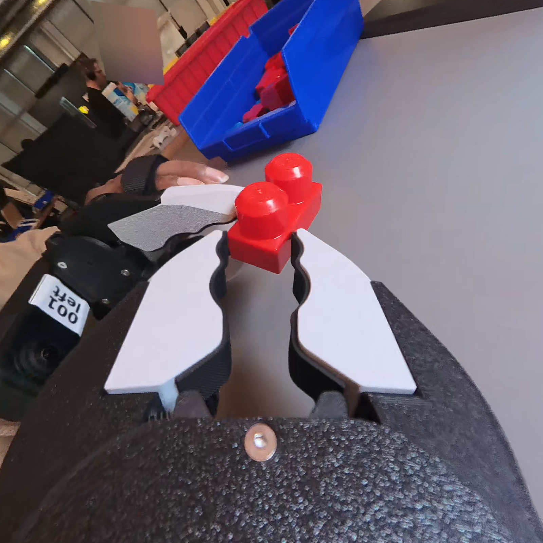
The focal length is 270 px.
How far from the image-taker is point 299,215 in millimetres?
142

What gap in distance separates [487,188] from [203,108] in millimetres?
419

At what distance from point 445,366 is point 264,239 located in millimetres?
88

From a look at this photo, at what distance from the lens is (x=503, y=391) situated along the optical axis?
131 mm

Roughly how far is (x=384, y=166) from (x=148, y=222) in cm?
20.5

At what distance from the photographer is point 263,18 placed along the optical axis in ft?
1.553

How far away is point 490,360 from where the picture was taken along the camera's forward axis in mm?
138

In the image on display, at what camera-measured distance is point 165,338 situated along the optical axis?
7.4cm

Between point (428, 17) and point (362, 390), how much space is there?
482 mm

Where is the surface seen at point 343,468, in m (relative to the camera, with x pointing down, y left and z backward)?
(0.033, -0.012, -0.050)

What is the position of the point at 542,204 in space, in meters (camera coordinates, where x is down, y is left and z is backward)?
(-0.039, -0.152, -0.158)

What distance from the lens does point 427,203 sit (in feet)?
0.655

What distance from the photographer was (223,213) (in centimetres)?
14.8

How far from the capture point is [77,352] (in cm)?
7.0

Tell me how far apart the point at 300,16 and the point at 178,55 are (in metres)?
0.625

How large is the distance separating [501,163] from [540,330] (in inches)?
4.52

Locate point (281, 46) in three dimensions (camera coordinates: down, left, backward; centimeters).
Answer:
(-44.2, -1.8, -50.1)

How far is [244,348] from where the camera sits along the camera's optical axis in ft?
0.745
